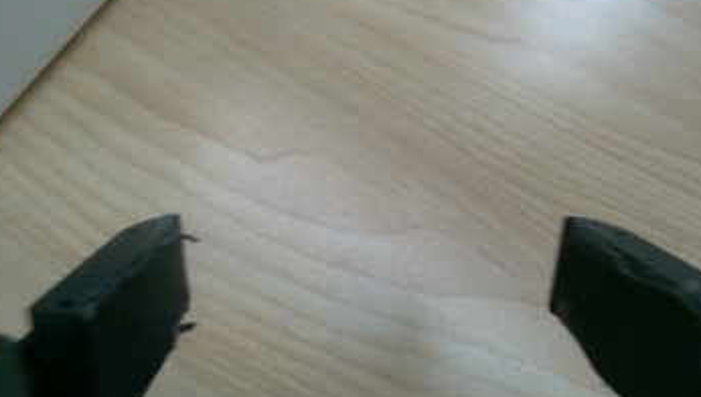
Input: Which is farther from the spot the photo was taken from, the spot at pixel <211, 286> or the spot at pixel <193, 51>?
Output: It's the spot at pixel <193, 51>.
Input: Work out how far the spot at pixel <357, 227> is from the camera's viewpoint.
Output: Roughly 155 mm.
Input: If you measured from the camera, how much farther would the spot at pixel <454, 49> be than the spot at pixel <21, 106>?
Output: Roughly 30 mm.
Input: Camera distance of the spot at pixel <355, 323>?
Output: Close to 144 mm.
Input: What's the depth to the spot at pixel <610, 11>?
Output: The spot at pixel <610, 11> sits about 203 mm away.
Input: Distance, the spot at pixel <610, 11> to the spot at pixel <21, 106>?
Output: Roughly 246 mm.
